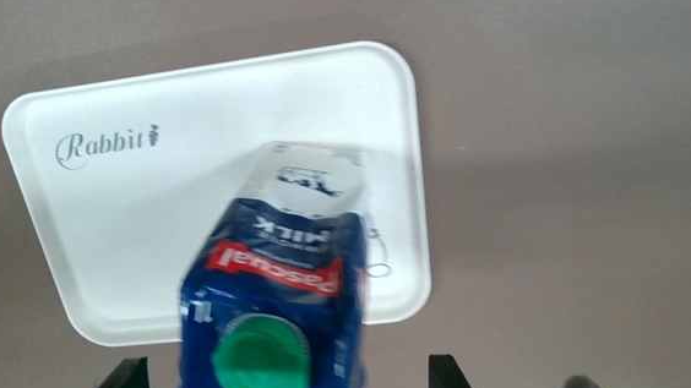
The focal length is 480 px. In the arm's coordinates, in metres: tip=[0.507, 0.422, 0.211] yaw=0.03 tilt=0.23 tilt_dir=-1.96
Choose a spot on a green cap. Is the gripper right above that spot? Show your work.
Green cap: at (267, 362)
Spot straight below the gripper: (289, 364)
Offset right in the picture ≈ -0.008 m
Offset up in the picture ≈ 0.001 m
Picture right, in the arm's axes = (cos(yaw), sin(yaw)) = (cos(0.03), sin(0.03)) = (1.000, 0.030)
Picture up, in the arm's axes = (-sin(yaw), cos(yaw)) = (-0.030, 1.000)
Move = offset right × picture right + offset up × picture up = -0.008 × (1.000, 0.030) + 0.001 × (-0.030, 1.000) = (-0.008, 0.001) m
New position = tip + move = (0.507, 0.422) + (-0.008, 0.001) = (0.499, 0.423) m
Length of the move = √((-0.008)² + 0.001²) = 0.008 m
Lined up (within 0.02 m)? 0.008 < 0.02, so yes
